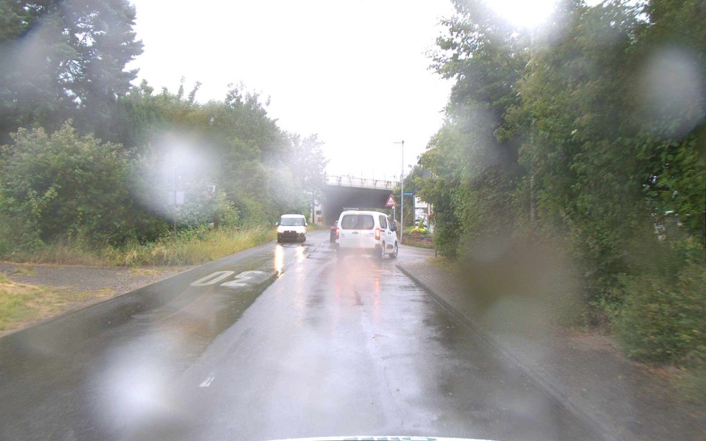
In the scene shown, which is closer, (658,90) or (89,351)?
(658,90)

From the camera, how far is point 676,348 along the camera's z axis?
5.70 metres

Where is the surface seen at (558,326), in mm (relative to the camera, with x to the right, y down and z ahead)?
(2556, 1341, 7592)

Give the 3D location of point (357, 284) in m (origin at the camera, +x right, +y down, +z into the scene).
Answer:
(-0.04, 2.38, 21.85)

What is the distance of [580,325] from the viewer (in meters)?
7.62

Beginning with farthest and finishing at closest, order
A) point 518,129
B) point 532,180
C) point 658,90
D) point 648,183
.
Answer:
point 518,129, point 532,180, point 648,183, point 658,90

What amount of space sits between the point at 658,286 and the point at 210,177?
85.0 feet

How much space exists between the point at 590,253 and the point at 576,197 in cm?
125

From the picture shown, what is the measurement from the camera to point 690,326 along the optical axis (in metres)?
5.29

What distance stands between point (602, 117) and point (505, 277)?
4630mm

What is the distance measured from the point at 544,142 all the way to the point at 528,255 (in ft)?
6.51

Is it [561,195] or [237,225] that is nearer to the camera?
[561,195]

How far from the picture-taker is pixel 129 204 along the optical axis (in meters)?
19.4

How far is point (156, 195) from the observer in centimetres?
2021

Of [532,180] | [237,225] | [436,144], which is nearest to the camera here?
[532,180]

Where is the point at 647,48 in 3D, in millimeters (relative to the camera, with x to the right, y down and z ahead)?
(3120, -1738, 6413)

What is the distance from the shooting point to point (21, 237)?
16856 mm

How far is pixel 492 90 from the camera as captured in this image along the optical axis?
1131 cm

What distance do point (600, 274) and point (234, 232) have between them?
2396cm

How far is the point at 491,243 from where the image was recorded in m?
12.2

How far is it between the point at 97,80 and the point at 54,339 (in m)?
12.0

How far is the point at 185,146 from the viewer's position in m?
29.3
